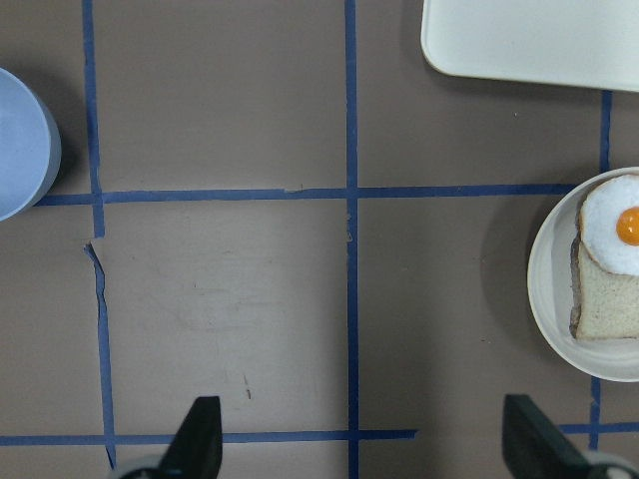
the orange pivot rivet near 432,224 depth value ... orange pivot rivet not visible
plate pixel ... 548,289
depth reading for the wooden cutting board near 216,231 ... not visible
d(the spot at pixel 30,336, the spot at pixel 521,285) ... 0.483 m
